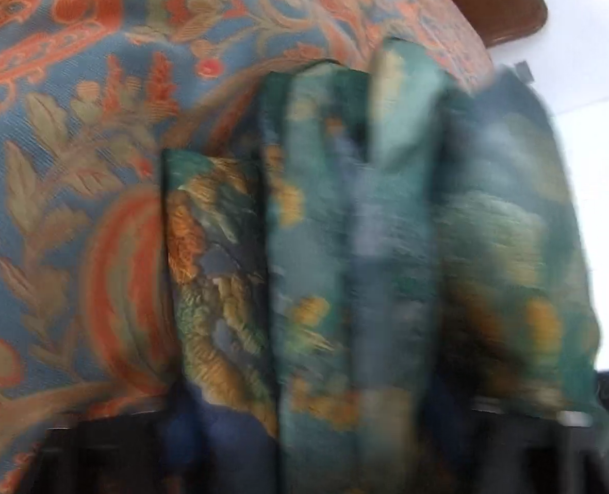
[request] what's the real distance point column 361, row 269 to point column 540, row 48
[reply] 227.0 cm
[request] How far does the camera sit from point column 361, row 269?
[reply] 7.1 cm
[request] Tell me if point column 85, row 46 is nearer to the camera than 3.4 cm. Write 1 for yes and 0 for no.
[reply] 0
